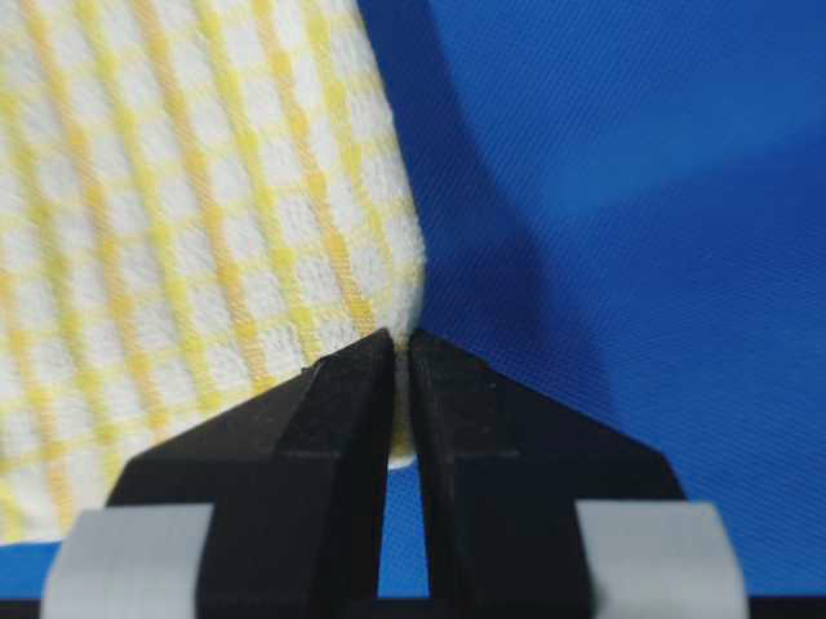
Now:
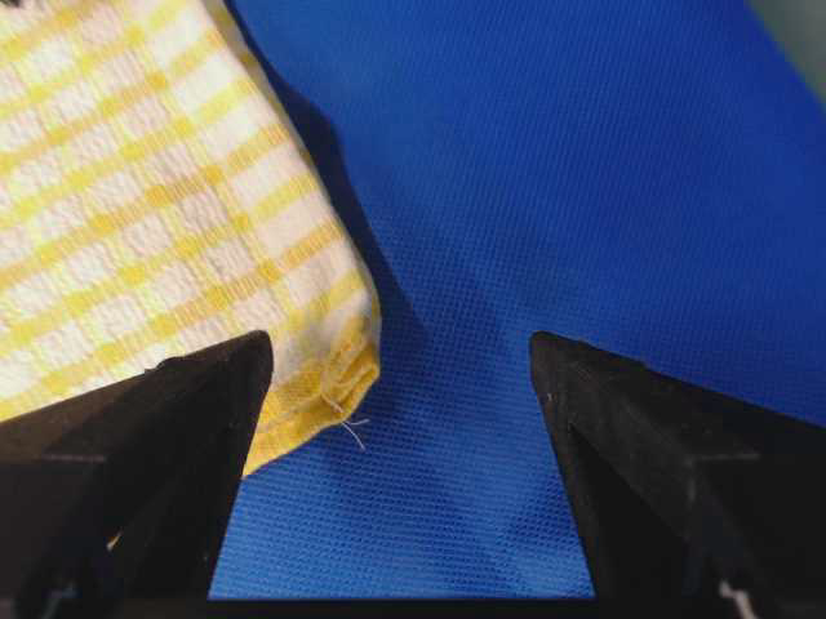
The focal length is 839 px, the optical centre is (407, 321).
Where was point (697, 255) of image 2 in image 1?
out of view
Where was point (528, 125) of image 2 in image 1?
out of view
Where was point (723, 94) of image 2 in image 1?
out of view
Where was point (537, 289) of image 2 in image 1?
out of view
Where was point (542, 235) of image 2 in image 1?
out of view
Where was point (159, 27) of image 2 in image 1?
out of view
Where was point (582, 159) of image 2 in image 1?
out of view
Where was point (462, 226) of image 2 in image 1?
out of view
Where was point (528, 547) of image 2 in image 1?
out of view
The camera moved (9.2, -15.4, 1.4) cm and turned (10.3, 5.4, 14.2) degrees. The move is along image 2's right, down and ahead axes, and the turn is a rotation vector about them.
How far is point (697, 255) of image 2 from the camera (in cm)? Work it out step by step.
Same point in image 1: out of view, so can't triangulate
Depth ≈ 20.1 cm
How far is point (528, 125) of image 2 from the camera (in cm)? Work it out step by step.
Same point in image 1: out of view, so can't triangulate
Depth ≈ 20.8 cm
